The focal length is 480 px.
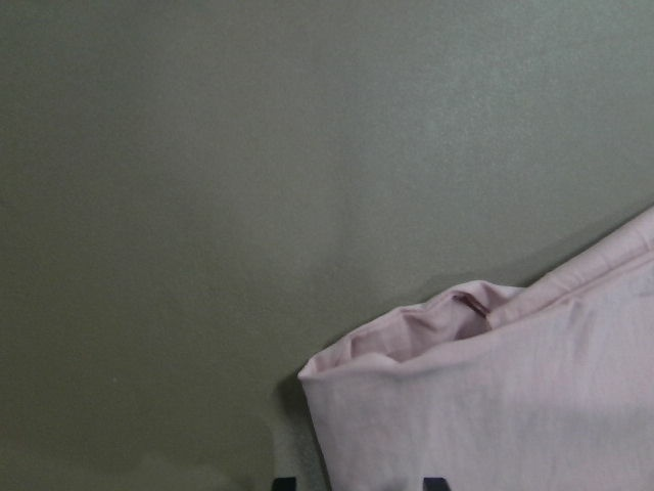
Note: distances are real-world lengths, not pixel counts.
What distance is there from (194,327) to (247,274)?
0.98 inches

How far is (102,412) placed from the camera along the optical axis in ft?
0.499

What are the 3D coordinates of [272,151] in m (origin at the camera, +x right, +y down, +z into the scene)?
(-0.020, -0.034, 0.169)

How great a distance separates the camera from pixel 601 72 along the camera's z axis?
20.2 centimetres

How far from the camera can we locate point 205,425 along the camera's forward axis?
0.159 meters

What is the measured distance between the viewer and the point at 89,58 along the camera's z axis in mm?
156

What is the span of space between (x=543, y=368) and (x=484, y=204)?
0.069 m

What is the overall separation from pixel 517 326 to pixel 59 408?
0.531 feet

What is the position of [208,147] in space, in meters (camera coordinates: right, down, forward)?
(-0.041, -0.035, 0.163)

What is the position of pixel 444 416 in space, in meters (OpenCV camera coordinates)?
(0.043, 0.062, 0.175)

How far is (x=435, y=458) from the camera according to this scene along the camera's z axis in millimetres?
173

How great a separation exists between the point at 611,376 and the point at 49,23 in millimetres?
247

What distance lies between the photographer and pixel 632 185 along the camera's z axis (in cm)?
20.3

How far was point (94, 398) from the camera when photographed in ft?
0.499

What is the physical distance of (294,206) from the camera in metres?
0.170

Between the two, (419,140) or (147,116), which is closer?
(147,116)

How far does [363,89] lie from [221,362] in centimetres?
11.1

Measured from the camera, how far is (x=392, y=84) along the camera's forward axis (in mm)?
180

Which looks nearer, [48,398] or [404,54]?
[48,398]

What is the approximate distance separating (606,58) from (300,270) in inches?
6.31

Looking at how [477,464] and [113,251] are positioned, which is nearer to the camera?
[113,251]
